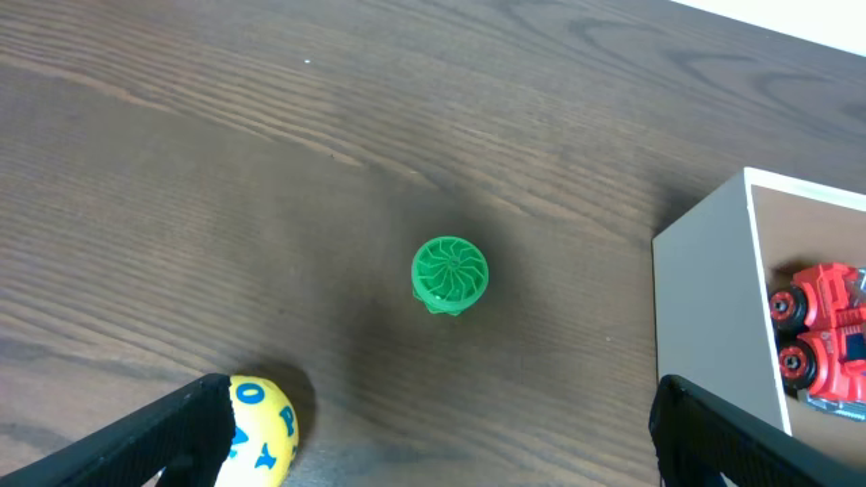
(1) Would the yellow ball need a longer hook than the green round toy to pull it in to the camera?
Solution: No.
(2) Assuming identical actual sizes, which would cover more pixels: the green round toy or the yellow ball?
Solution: The yellow ball.
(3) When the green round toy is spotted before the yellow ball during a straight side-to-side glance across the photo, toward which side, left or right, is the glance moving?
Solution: Left.
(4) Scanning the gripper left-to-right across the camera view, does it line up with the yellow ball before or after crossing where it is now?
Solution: Before.
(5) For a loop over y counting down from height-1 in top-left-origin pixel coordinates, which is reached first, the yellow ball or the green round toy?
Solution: The yellow ball.
